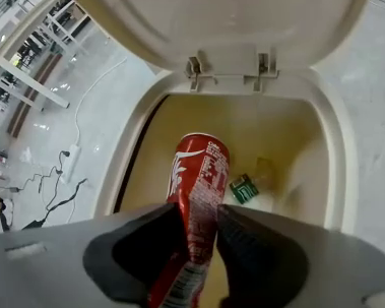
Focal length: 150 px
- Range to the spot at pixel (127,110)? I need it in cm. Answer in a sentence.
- From the viewpoint of this photo, the spot at pixel (127,110) is 78.5 centimeters away.
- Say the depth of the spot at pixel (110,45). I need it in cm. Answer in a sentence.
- From the lens, the spot at pixel (110,45) is about 123.6 centimeters away.
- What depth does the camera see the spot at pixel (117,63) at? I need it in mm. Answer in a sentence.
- Relative to the camera, the spot at pixel (117,63) sits at a depth of 1028 millimeters.
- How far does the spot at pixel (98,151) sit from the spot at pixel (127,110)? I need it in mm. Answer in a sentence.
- The 3D distance between the spot at pixel (127,110) and the spot at pixel (98,151) comes to 280 millimeters.
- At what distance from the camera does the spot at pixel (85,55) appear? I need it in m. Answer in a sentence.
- The distance from the camera to the spot at pixel (85,55) is 1.470 meters.
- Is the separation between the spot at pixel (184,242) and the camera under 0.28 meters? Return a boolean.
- True
